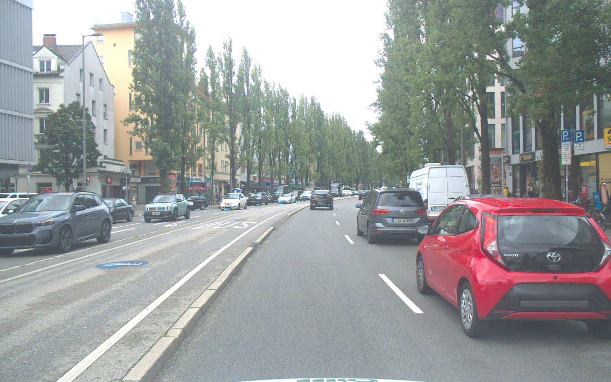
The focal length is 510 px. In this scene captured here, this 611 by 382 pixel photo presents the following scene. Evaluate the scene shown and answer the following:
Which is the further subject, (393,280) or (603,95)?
(603,95)

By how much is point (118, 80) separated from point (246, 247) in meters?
69.2

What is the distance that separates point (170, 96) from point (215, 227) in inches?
1640

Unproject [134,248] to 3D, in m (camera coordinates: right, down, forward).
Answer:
(-4.50, 1.47, 13.12)

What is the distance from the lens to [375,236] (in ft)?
49.4

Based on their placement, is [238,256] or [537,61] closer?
[238,256]

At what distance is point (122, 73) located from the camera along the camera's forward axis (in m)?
74.8

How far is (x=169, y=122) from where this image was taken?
190 ft

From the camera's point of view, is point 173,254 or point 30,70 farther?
point 30,70

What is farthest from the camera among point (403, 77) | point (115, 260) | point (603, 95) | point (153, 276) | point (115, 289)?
point (403, 77)

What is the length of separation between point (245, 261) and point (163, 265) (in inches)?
71.8

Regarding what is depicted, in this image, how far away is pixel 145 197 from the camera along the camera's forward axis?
252 ft

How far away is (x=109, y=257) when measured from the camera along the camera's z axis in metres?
11.3

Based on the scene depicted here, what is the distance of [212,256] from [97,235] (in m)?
6.89

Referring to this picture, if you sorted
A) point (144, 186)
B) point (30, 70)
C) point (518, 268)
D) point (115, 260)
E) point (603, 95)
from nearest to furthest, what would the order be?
point (518, 268), point (115, 260), point (603, 95), point (30, 70), point (144, 186)

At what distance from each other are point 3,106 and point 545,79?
42.7 meters

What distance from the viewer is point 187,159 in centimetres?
6409

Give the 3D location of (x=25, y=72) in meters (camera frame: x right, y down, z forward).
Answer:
(-25.02, -9.69, 45.19)

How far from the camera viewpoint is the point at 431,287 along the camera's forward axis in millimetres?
7634

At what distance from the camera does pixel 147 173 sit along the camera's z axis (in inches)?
3000

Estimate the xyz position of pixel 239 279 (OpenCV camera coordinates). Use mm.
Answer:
(-1199, 1474, 8682)

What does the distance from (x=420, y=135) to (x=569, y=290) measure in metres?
32.1

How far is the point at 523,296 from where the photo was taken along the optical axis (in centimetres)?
495
